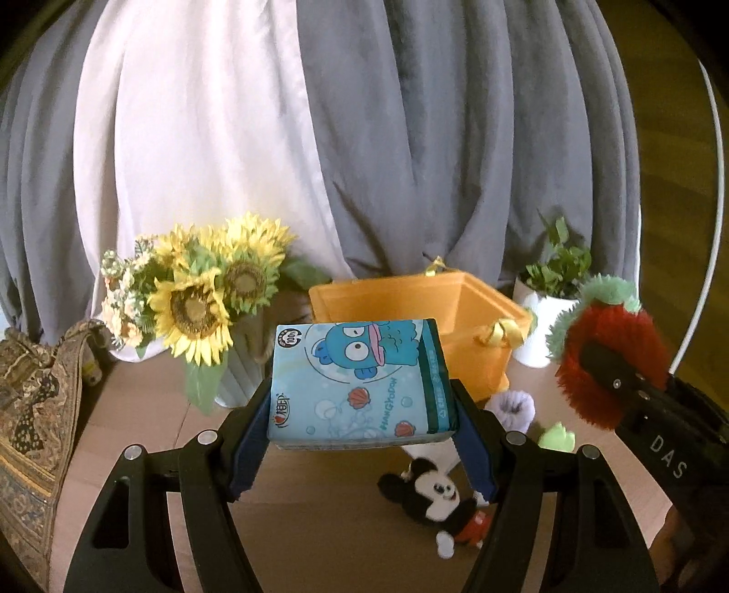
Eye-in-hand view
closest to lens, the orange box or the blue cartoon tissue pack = the blue cartoon tissue pack
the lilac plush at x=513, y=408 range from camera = 321mm
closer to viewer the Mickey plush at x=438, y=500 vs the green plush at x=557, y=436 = the Mickey plush
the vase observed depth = 351mm
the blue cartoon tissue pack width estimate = 63mm
